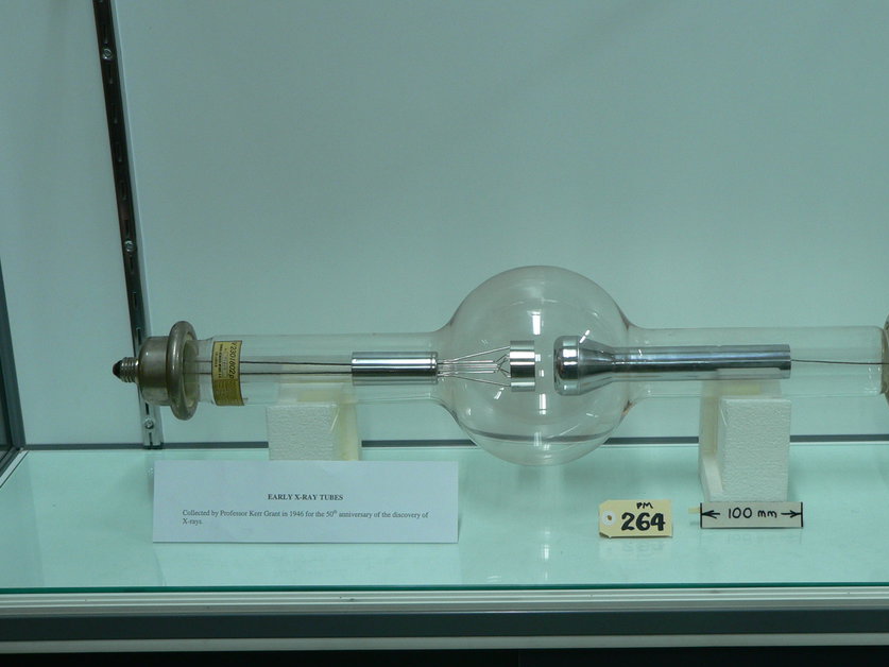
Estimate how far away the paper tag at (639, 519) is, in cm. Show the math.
Edges: (598, 520), (671, 519)
Actual span ≈ 7.2 cm
Span in pixels = √((671 - 598)² + (520 - 519)²) = 73 px
Focal length ≈ 1560 px
Depth = focal length · actual span / span in pixels = 1560 · 7.2 / 73 = 153.9 cm
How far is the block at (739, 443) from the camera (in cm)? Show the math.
Edges: (744, 395), (744, 502)
Actual span ≈ 10.9 cm
Span in pixels = 502 - 395 = 107 px
Depth = focal length · actual span / span in pixels = 1560 · 10.9 / 107 = 158.9 cm
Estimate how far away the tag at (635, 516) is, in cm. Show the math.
Edges: (598, 519), (671, 519)
Actual span ≈ 7.2 cm
Span in pixels = 671 - 598 = 73 px
Depth = focal length · actual span / span in pixels = 1560 · 7.2 / 73 = 153.9 cm
